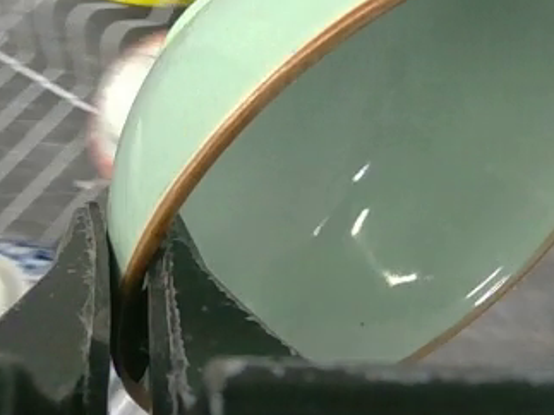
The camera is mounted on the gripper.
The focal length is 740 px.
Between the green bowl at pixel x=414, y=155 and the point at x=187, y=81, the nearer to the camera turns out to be the point at x=187, y=81.
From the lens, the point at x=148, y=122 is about 0.121 m away.
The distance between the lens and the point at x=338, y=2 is 0.104 m.
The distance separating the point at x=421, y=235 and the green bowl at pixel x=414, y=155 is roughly 0.020 m.
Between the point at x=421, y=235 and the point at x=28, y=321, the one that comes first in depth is the point at x=28, y=321.
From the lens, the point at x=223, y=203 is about 0.168 m away.
